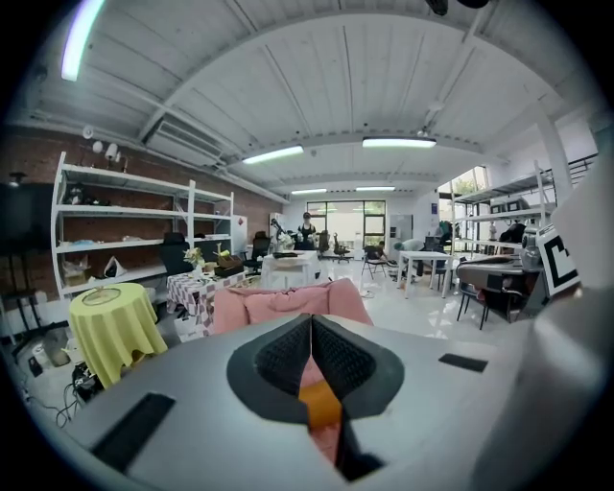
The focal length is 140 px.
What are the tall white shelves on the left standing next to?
A brick wall

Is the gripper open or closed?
The gripper looks closed, with the tips of its two dark fingers together.

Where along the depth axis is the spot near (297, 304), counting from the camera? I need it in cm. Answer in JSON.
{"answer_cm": 58}

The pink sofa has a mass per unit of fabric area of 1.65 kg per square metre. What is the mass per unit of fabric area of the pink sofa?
1.65 kg per square metre

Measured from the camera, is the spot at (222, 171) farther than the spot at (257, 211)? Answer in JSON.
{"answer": false}

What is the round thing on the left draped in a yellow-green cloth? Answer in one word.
Table

